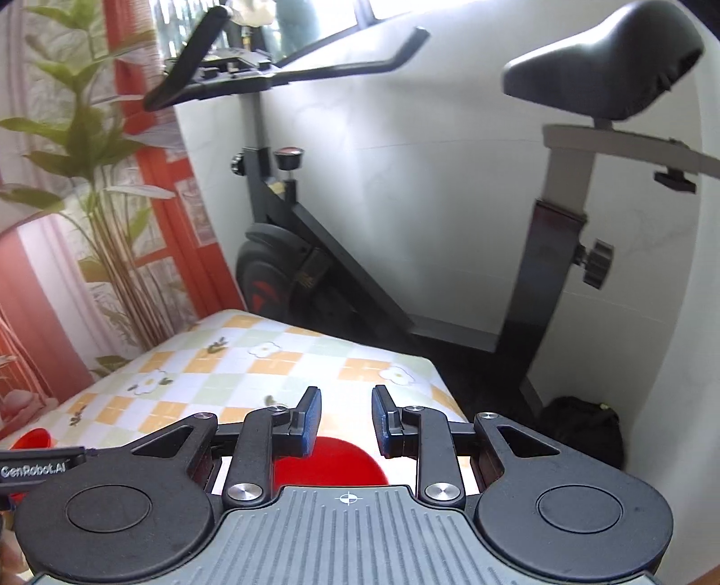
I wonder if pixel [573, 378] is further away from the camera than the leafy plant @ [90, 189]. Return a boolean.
True
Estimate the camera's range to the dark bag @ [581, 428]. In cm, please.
Depth: 65.2 cm.
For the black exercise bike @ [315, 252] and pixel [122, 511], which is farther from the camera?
My answer is the black exercise bike @ [315, 252].
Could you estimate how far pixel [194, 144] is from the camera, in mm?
Depth: 903 mm.
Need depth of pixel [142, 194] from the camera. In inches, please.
23.6 in from the camera.
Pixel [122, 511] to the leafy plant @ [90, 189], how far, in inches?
Roughly 29.5 in in a straight line.
